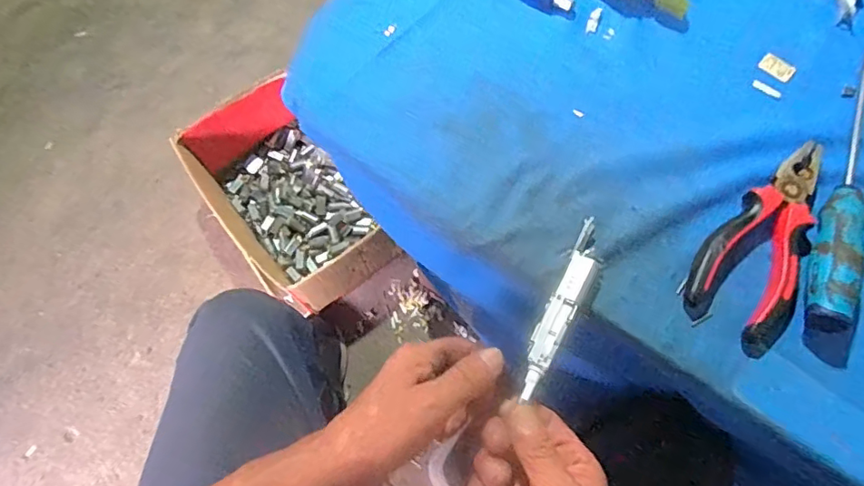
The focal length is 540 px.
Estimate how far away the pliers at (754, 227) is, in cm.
37.1
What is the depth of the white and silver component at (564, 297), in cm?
36.4
